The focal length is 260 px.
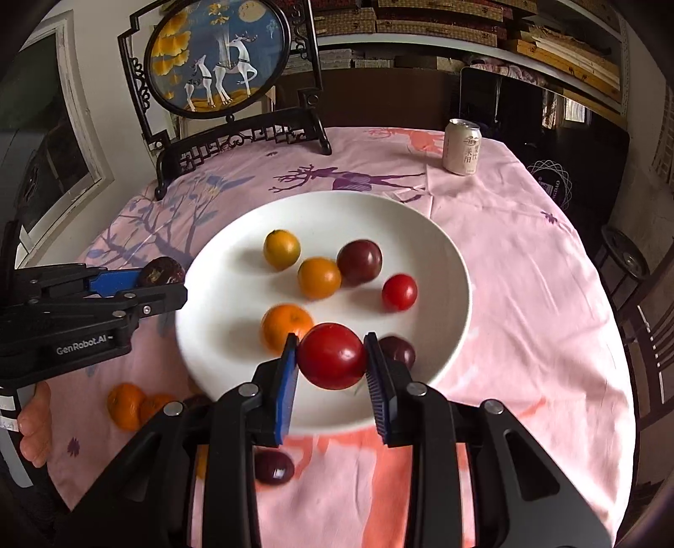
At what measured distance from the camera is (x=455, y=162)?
369 mm

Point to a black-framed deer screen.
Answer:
(219, 59)

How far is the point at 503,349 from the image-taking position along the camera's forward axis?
6.86 inches

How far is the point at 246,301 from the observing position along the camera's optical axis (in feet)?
0.76

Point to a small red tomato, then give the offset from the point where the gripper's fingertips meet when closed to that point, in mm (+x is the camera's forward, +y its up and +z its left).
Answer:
(399, 292), offset (65, 24, -49)

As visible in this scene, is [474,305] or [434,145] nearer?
[474,305]

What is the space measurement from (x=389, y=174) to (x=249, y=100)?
13.01 inches

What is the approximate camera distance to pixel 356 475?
0.13 metres

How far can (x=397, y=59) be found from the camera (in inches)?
35.36

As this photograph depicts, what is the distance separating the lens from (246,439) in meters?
0.06

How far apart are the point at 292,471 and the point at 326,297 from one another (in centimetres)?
14.6

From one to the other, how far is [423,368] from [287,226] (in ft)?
0.69

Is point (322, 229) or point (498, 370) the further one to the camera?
point (322, 229)

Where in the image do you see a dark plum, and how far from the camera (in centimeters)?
(274, 466), 12.2 centimeters

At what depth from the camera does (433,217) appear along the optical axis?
0.29 metres

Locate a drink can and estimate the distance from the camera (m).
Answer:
[462, 148], 0.344 m

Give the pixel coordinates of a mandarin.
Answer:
(284, 327)

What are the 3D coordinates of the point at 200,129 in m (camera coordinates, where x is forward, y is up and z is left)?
(1.155, 0.822, 0.750)

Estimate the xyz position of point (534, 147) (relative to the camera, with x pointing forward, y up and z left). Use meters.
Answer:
(1.553, 1.126, -1.769)

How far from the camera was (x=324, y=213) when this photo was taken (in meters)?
0.29

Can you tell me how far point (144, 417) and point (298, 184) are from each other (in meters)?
0.36

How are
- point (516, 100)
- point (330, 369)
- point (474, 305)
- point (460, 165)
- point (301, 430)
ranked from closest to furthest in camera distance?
1. point (330, 369)
2. point (301, 430)
3. point (474, 305)
4. point (460, 165)
5. point (516, 100)
